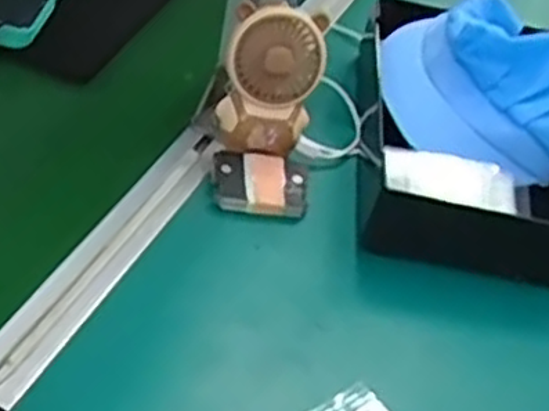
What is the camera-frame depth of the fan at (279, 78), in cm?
61.1
